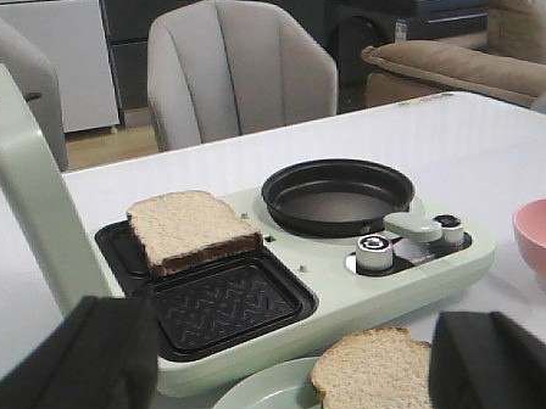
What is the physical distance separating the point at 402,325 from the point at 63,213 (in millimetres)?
331

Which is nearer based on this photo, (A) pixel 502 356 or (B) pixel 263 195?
(A) pixel 502 356

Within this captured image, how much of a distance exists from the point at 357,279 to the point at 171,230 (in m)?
0.188

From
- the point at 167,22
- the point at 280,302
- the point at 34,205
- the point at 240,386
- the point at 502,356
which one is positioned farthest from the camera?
the point at 167,22

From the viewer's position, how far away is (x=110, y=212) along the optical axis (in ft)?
2.610

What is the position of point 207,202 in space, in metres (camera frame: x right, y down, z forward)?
(-0.069, -0.002, 0.634)

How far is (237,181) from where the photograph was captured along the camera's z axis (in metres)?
0.868

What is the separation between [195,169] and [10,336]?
40.6 centimetres

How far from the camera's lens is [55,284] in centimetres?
36.1

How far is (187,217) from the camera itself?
0.605 meters

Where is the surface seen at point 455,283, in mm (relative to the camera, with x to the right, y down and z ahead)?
(166, 72, 540)

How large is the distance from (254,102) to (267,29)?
0.602 ft

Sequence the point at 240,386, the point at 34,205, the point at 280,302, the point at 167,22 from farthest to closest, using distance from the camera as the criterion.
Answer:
the point at 167,22 → the point at 280,302 → the point at 240,386 → the point at 34,205

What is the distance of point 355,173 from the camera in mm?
708

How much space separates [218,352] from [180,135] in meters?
1.014

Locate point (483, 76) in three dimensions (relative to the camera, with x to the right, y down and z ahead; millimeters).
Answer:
(587, -359, 1657)

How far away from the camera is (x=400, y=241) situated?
0.557m

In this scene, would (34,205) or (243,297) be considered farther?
(243,297)

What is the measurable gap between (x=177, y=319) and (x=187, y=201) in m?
0.176

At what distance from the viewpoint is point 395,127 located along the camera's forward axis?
1053mm

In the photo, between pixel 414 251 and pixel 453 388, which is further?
pixel 414 251

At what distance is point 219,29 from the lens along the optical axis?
1.499 metres

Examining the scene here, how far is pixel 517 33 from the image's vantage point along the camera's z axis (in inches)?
74.72
